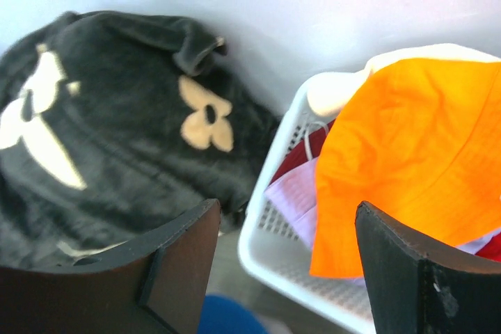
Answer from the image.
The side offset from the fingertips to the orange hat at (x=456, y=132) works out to 15.2 centimetres right.
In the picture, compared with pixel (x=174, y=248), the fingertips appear higher.
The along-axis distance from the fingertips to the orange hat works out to 11.7 centimetres.
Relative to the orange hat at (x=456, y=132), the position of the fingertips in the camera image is lower.
